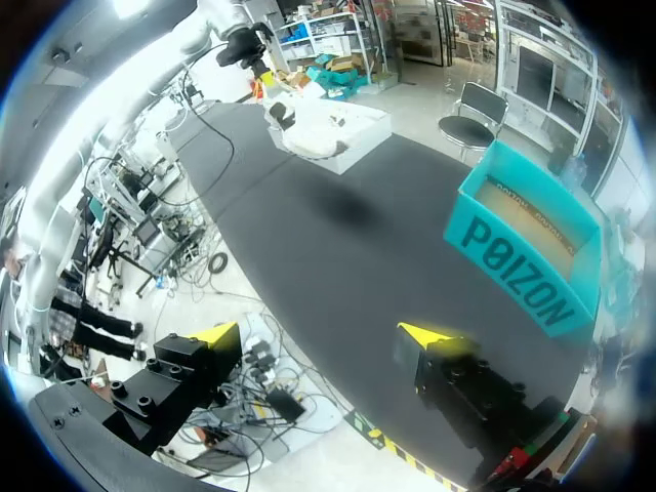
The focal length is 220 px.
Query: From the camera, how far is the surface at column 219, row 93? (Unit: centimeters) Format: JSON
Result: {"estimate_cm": 337.5}
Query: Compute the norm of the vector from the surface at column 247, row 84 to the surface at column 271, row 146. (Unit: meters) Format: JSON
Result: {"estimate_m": 4.553}
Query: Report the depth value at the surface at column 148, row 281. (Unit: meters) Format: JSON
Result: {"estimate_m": 1.718}
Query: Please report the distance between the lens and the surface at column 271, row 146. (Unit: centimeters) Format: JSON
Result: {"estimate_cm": 85.6}
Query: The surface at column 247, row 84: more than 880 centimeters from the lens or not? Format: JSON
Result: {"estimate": false}
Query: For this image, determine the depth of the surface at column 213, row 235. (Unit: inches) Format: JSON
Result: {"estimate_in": 71.0}
